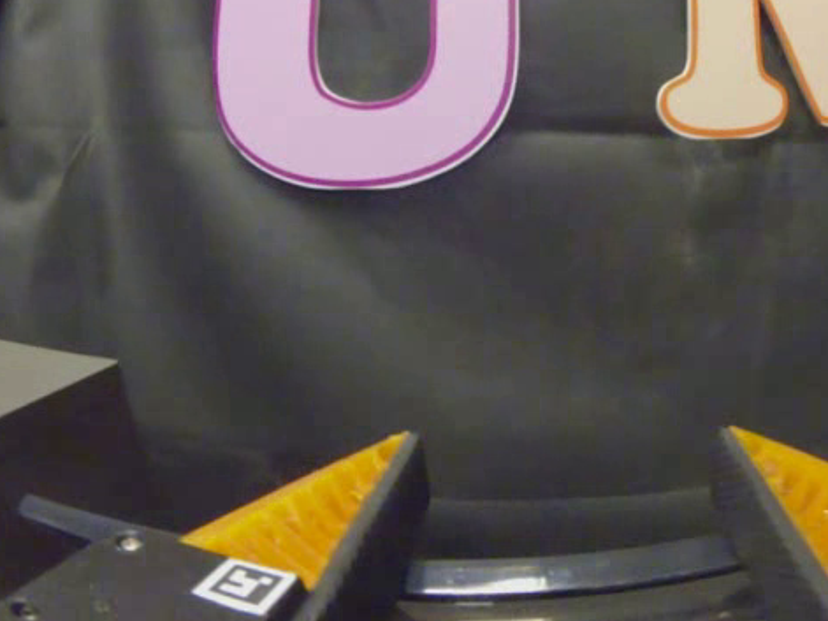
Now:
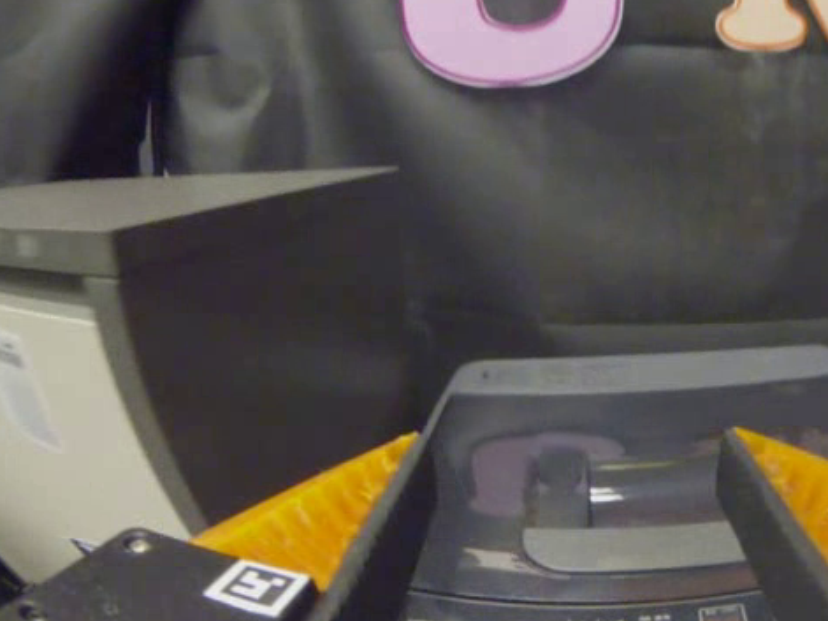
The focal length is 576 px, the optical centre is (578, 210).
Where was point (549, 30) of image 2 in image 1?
[411, 105]
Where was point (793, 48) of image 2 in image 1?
[767, 133]
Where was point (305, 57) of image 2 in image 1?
[105, 136]
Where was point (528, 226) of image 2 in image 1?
[386, 384]
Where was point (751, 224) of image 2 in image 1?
[699, 378]
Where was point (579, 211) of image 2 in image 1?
[454, 368]
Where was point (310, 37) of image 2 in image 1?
[112, 110]
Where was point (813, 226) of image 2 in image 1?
[782, 373]
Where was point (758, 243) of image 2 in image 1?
[707, 401]
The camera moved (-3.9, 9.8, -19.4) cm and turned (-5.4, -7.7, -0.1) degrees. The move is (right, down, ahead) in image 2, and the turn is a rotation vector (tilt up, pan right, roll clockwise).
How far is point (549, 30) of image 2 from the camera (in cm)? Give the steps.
Same point in image 1: (411, 105)
Lens distortion: too large to triangulate
Depth by eye ≈ 60.9 cm
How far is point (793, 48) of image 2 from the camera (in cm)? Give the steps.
Same point in image 1: (767, 133)
Lens distortion: too large to triangulate
Depth by eye ≈ 59.4 cm
